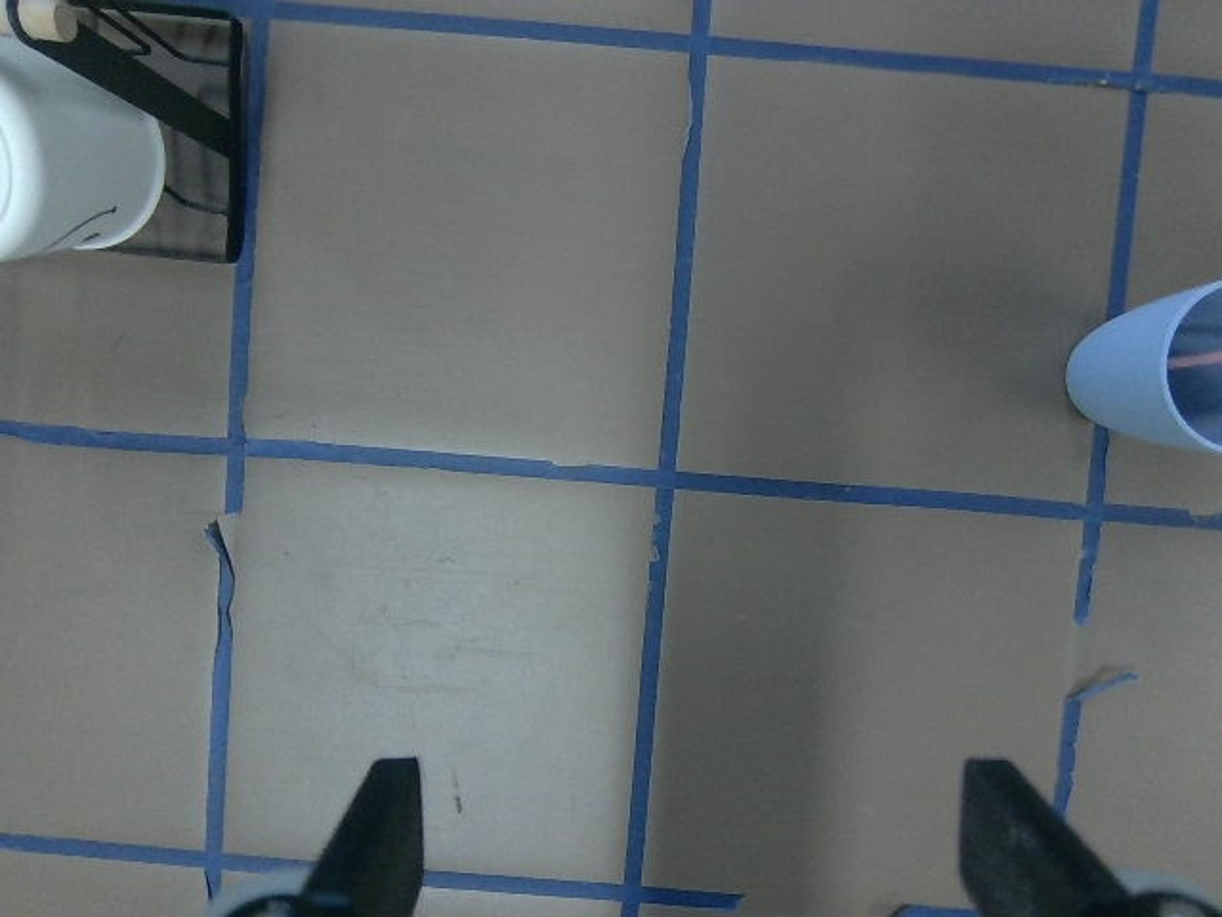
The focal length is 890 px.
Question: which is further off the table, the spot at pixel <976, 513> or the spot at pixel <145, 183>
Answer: It's the spot at pixel <145, 183>.

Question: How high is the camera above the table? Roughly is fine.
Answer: The camera is at 0.50 m.

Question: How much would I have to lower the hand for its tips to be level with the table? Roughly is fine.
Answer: The tips are 0.34 m up.

